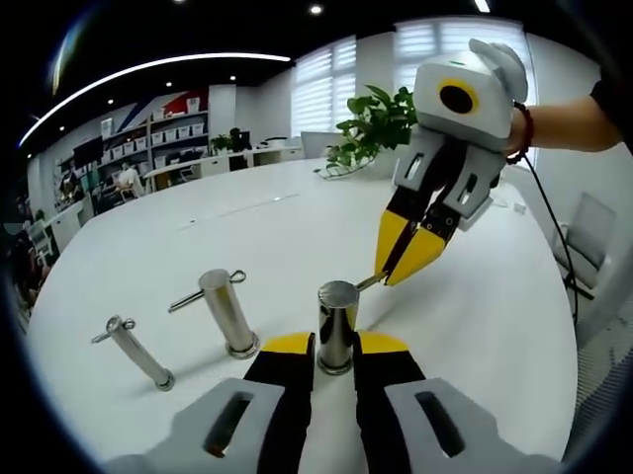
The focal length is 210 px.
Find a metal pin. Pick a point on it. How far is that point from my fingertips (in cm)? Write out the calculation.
Where the fingertips would meet: at (334, 337), depth ≈ 11.6 cm
Metal pin: at (339, 296), depth ≈ 9.5 cm
Ahead = object depth - fingertip depth = 9.5 - 11.6 = -2.1 cm
Right of the fingertips ≈ 0.2 cm
Down from the fingertips ≈ -3.2 cm
Total distance = sqrt(ahead^2 + right^2 + down^2) = sqrt((-2.1)^2 + 0.2^2 + (-3.2)^2) = 3.8 cm
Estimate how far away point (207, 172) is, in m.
2.366
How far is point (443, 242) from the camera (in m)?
0.120
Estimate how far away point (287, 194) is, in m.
0.491
